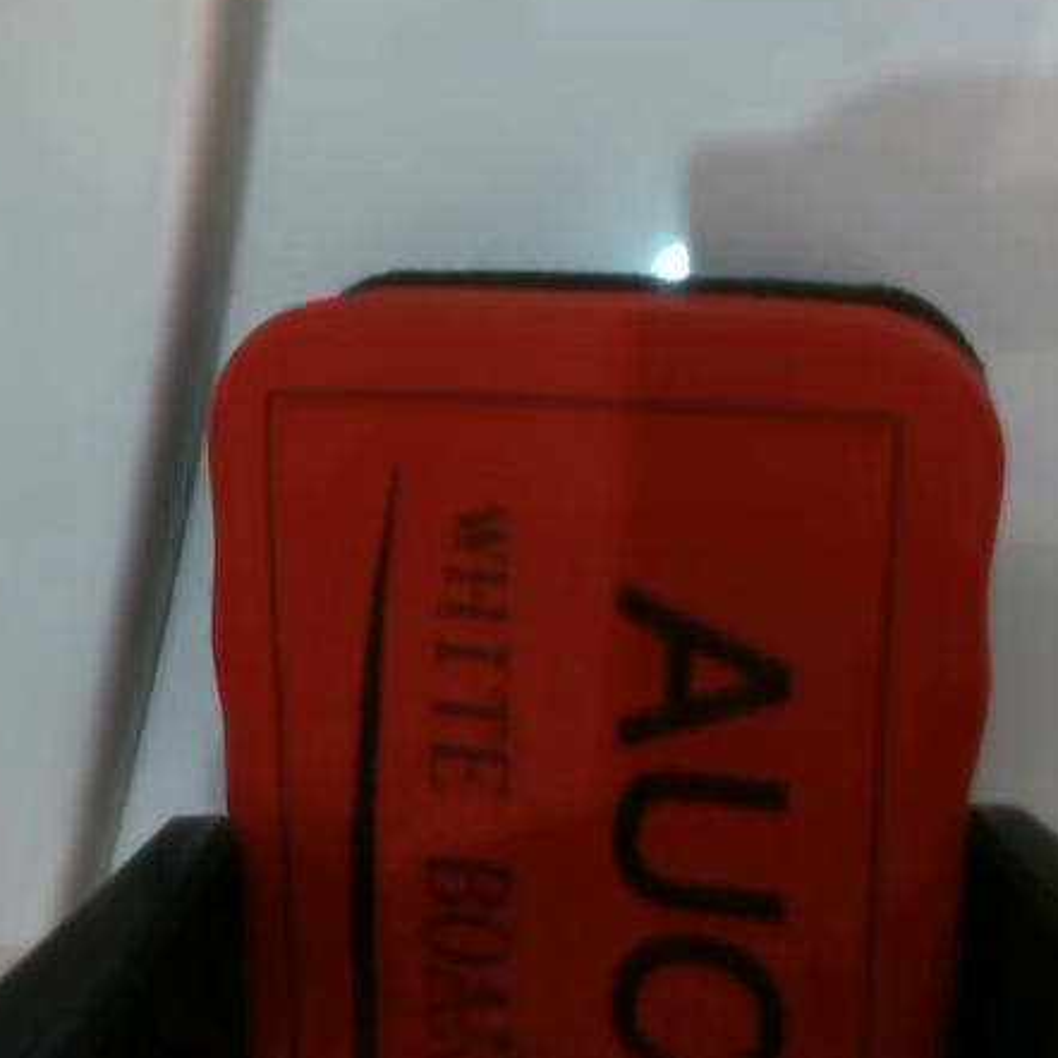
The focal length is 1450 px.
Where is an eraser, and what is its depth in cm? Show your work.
Position in the image: (609, 692)
Endpoints: (219, 673), (987, 673)
Span in pixels = 987 - 219 = 768 px
Real span ~ 4.9 cm
Depth = focal length * real span / span in pixels = 1450 * 4.9 / 768 = 9.3 cm
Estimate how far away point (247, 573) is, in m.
0.10
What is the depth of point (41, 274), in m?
0.12
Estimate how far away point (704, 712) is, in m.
0.09
